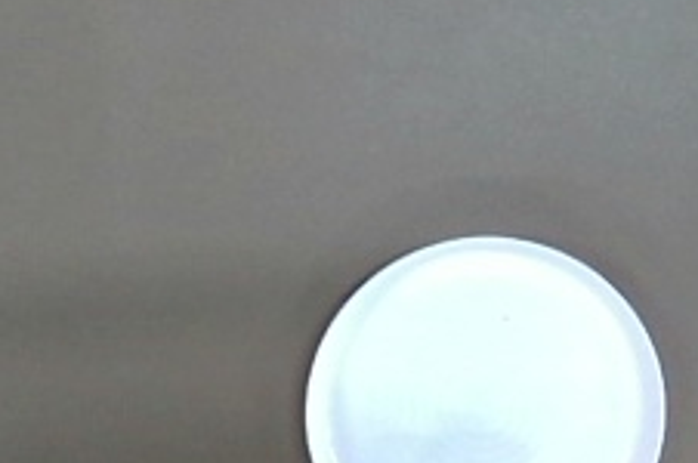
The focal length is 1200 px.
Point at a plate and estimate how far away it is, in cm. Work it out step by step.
Location: (483, 365)
Edges: (307, 413), (665, 413)
Apparent size = 665 − 307 = 358 px
Real size ≈ 18.6 cm
Distance = focal length × real size ÷ apparent size = 1200 × 18.6 ÷ 358 = 62.3 cm
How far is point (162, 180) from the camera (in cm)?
61.8
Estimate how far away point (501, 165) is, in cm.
61.6
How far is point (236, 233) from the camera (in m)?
0.622
